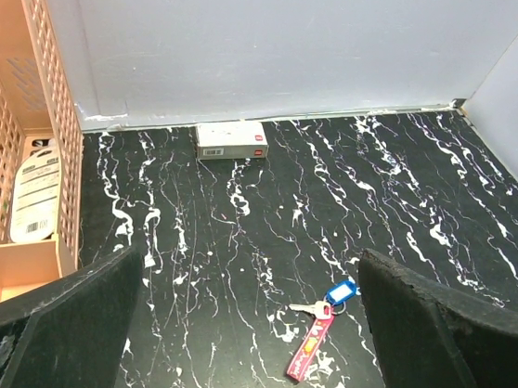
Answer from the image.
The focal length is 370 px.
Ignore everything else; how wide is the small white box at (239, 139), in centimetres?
6 cm.
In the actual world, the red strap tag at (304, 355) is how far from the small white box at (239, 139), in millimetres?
337 mm.
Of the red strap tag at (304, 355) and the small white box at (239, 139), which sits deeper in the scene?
The small white box.
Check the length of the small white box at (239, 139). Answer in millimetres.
111 mm.
